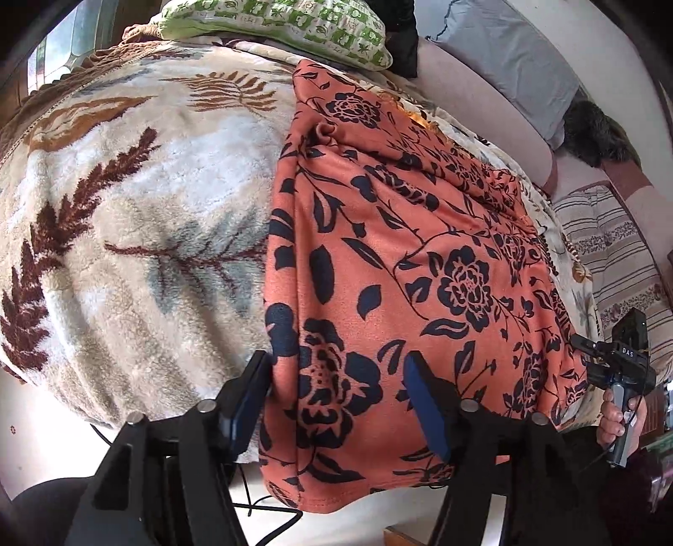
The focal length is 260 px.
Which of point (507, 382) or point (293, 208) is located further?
point (507, 382)

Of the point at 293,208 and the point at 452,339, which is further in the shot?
the point at 452,339

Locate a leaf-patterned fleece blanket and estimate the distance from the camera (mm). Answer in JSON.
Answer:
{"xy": [125, 219], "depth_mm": 103}

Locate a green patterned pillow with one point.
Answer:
[286, 21]

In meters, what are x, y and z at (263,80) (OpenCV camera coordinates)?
(-0.089, -0.258, 0.232)

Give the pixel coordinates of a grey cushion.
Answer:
(512, 55)

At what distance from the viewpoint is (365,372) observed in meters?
0.13

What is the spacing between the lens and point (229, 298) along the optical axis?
118 mm

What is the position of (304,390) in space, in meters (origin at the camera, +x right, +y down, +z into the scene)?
(-0.014, 0.045, 0.107)

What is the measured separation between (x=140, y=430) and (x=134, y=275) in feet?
0.25

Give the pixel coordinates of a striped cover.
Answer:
[609,251]

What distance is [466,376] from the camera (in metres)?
0.16

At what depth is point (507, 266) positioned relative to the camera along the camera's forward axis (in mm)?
212

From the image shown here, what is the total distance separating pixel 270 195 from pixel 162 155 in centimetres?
9.0

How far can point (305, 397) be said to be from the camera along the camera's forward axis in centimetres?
10.7

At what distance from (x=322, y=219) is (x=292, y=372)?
8.6 centimetres

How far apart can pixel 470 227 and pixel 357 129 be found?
15.4cm

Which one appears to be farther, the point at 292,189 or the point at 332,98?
the point at 332,98

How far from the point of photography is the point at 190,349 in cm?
10.0

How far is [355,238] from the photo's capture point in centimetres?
15.6
